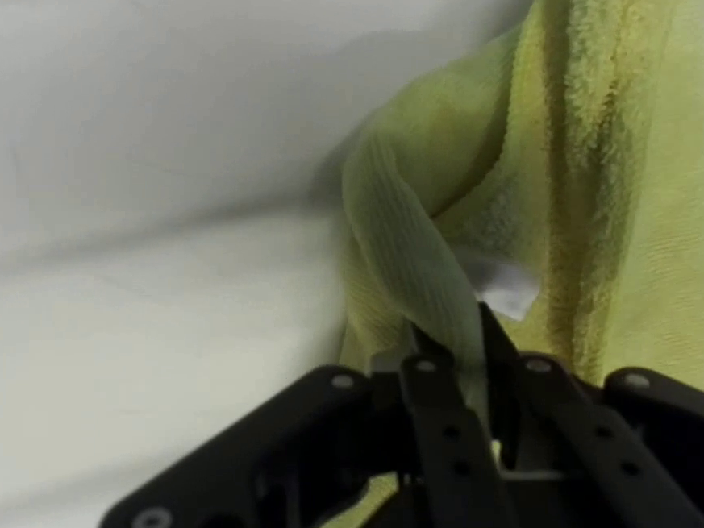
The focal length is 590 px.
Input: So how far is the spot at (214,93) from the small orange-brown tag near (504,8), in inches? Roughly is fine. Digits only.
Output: no small orange-brown tag in this image
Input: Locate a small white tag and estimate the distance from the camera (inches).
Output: (507,288), 8 inches
